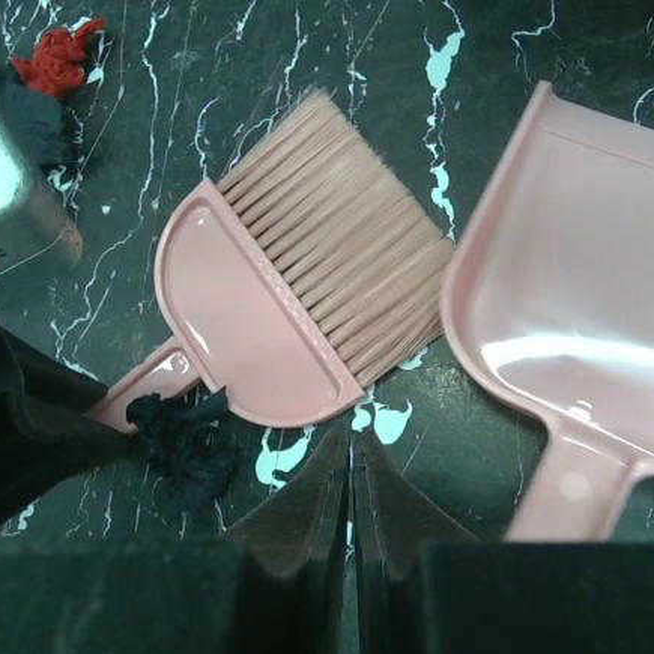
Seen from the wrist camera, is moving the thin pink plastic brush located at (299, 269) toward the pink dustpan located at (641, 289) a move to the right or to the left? right
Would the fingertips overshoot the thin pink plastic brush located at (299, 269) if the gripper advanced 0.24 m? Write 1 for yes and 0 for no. 1
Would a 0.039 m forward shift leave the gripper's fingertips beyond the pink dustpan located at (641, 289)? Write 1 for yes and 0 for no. 0
